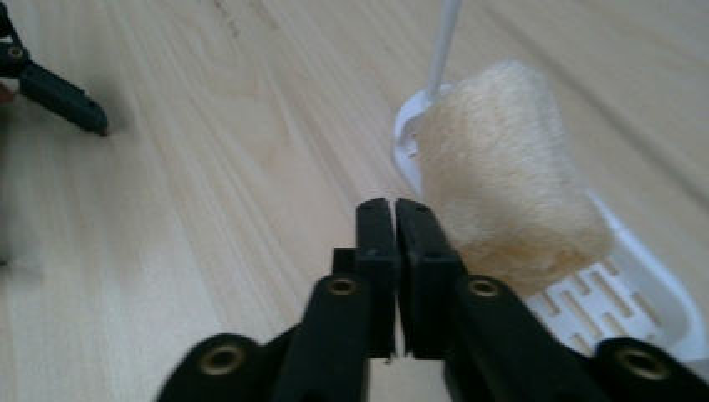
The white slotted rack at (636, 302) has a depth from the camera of 16.0 centimeters.
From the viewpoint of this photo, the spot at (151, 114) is 22.0 centimeters away.
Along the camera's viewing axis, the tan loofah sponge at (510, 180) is 12.6 centimeters out.
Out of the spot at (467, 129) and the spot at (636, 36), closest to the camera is the spot at (467, 129).
